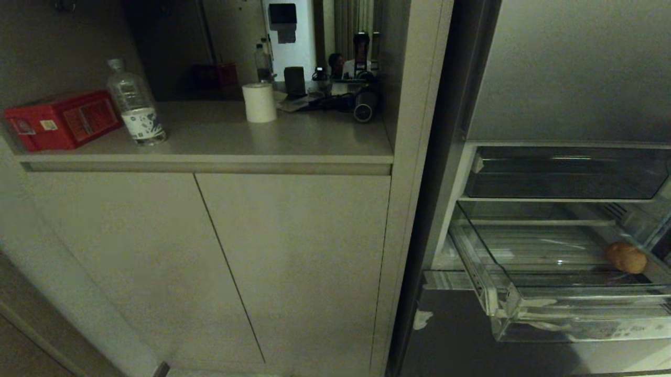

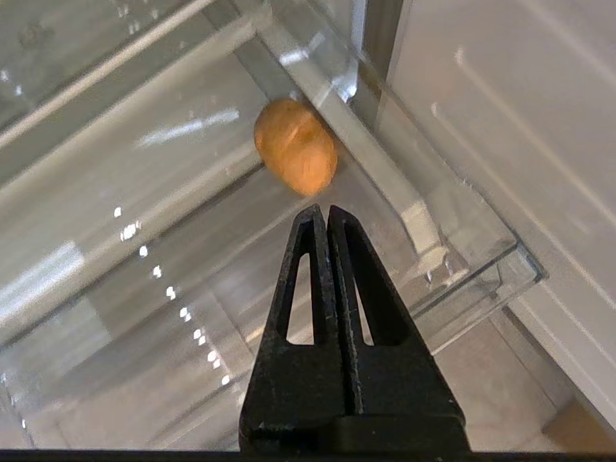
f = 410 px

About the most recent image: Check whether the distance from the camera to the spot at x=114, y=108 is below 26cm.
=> No
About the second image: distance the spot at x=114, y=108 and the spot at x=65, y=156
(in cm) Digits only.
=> 7.0
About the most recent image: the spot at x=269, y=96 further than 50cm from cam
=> No
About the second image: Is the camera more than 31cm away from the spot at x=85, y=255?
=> Yes
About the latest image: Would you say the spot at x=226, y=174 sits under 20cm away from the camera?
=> No
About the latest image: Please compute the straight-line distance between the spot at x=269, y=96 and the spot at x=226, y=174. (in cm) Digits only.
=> 8.5
